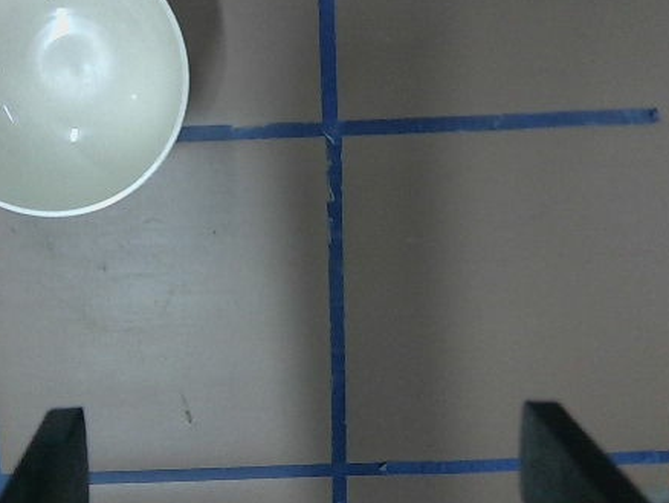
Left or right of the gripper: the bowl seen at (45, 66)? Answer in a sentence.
Relative to the end effector, the bowl seen at (45, 66) falls on the left.
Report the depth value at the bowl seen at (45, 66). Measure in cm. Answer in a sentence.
In this image, the depth of the bowl seen at (45, 66) is roughly 44 cm.
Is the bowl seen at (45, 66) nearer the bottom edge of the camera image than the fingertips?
No.
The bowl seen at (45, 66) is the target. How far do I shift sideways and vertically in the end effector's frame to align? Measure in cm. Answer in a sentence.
The sideways and vertical offset from the gripper's axis to the bowl seen at (45, 66) is 14 cm left and 9 cm up.
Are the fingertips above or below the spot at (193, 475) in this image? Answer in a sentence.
The fingertips appear above the spot at (193, 475) in the image.
